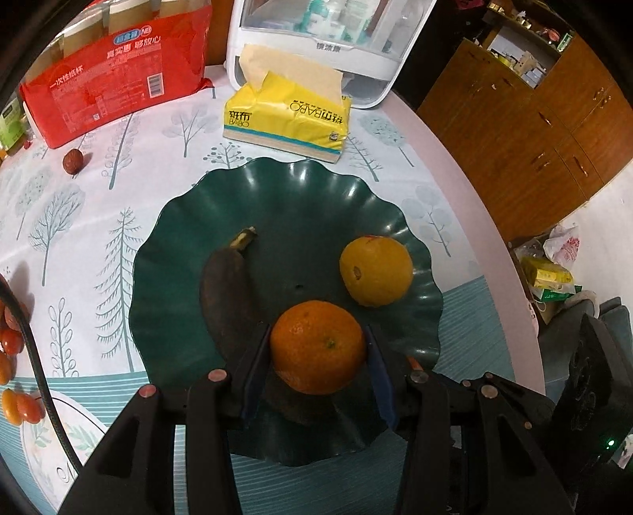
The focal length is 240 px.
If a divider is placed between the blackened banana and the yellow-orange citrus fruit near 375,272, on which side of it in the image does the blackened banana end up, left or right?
Left.

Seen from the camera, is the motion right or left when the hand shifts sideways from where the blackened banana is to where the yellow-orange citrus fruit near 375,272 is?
Right.

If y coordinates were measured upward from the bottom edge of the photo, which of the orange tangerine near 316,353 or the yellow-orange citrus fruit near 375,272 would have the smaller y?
The orange tangerine.

